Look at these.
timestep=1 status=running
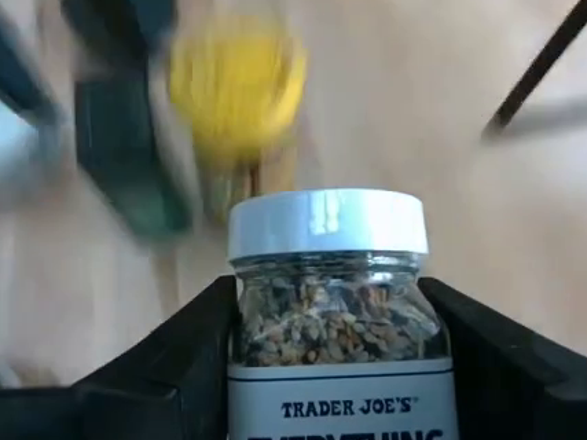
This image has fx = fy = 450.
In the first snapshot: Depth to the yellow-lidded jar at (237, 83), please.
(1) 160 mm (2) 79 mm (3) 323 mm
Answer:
(1) 160 mm
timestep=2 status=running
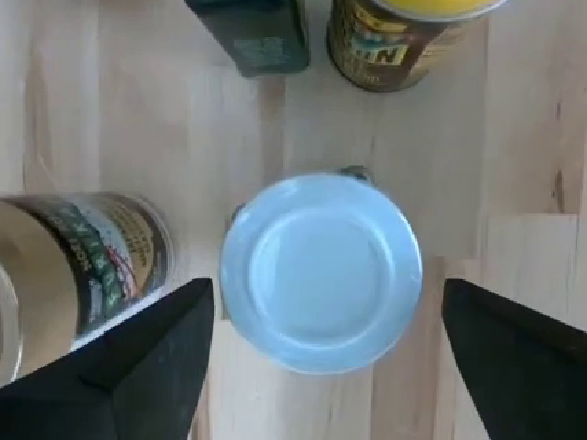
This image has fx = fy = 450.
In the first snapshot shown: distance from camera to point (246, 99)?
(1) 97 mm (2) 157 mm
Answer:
(2) 157 mm
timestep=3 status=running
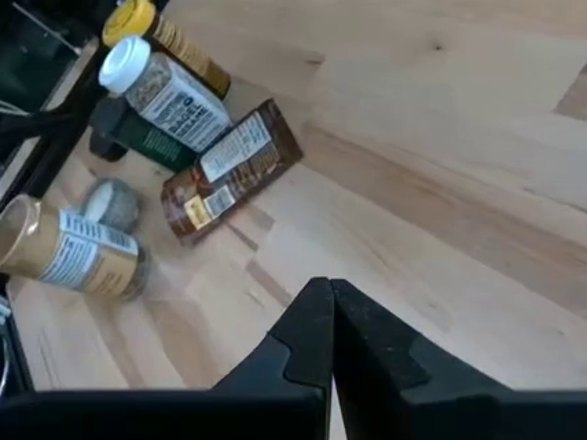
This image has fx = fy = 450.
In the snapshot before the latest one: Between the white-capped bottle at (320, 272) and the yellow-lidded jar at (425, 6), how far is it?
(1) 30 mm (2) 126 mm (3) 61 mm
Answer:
(3) 61 mm
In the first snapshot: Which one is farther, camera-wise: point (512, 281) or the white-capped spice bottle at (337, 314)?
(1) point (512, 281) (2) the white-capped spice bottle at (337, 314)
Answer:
(1) point (512, 281)
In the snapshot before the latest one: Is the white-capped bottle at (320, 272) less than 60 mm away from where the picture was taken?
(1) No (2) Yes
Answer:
(1) No
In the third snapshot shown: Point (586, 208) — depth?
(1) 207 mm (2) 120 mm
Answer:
(1) 207 mm
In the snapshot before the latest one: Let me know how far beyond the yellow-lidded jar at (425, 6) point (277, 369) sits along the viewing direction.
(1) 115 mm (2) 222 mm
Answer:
(1) 115 mm
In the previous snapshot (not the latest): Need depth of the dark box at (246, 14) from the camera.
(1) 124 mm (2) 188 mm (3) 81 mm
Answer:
(1) 124 mm
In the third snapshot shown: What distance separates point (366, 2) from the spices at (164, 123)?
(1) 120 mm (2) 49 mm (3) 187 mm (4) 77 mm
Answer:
(3) 187 mm
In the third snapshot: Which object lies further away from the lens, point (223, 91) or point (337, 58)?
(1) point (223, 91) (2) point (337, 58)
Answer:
(1) point (223, 91)
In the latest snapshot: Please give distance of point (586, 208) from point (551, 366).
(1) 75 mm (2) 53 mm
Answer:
(1) 75 mm
